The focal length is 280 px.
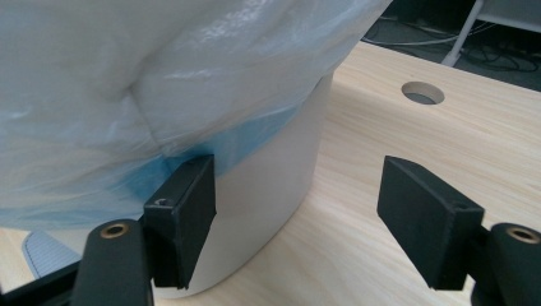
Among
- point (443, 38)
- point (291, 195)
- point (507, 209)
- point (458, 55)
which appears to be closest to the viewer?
point (291, 195)

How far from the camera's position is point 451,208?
0.224 feet

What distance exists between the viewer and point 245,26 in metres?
0.075

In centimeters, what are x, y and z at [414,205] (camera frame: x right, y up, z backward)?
(4.3, -1.5, -8.2)

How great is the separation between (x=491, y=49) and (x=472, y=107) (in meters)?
2.018

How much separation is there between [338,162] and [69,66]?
230mm

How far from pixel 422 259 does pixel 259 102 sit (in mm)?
68

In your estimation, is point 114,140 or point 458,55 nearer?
point 114,140

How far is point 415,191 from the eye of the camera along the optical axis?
8.2 centimetres

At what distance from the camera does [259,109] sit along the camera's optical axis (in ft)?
0.313

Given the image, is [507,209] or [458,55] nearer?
[507,209]

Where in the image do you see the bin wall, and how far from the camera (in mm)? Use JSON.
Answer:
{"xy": [268, 185], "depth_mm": 164}

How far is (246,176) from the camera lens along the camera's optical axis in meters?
0.132

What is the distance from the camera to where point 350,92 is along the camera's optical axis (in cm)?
33.9

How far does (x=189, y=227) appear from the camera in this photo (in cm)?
7.3

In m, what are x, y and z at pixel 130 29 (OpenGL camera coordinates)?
(-0.033, 0.029, -0.065)

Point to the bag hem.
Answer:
(146, 172)

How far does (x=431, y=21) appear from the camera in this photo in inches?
75.54
